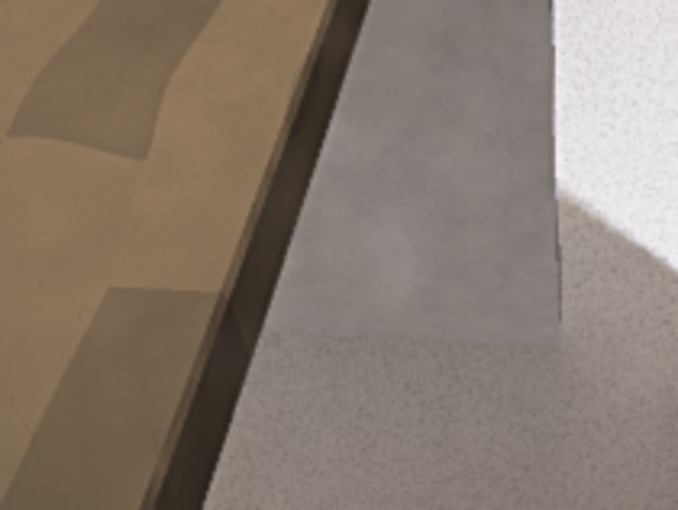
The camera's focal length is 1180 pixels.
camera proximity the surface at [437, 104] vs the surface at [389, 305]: the surface at [437, 104]
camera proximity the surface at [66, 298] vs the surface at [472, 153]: the surface at [66, 298]
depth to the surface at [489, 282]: 4.2 feet
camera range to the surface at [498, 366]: 4.3 feet
